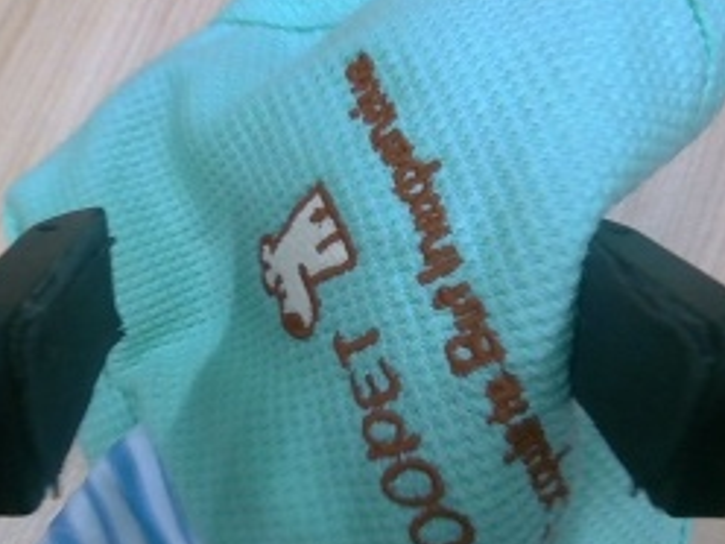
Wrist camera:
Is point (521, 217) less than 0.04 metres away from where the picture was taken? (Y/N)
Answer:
N
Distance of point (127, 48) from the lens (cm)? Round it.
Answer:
Around 17 centimetres
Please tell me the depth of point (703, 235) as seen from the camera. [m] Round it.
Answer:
Around 0.16 metres
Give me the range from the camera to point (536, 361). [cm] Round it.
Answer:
Around 9 centimetres
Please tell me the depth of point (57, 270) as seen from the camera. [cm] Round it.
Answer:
Around 8 centimetres
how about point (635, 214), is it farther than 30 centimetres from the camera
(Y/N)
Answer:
N
